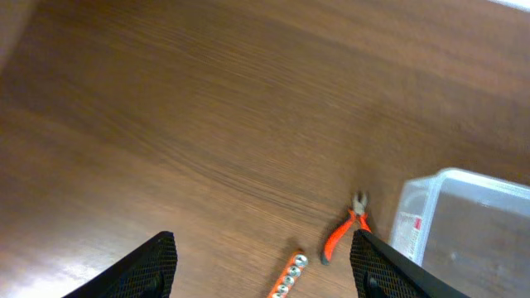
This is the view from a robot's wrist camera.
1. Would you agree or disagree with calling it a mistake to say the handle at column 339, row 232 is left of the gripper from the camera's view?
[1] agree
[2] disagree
[1]
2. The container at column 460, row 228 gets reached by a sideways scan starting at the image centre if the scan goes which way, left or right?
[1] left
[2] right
[2]
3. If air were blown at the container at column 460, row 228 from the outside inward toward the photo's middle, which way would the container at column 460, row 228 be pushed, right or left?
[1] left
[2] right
[1]
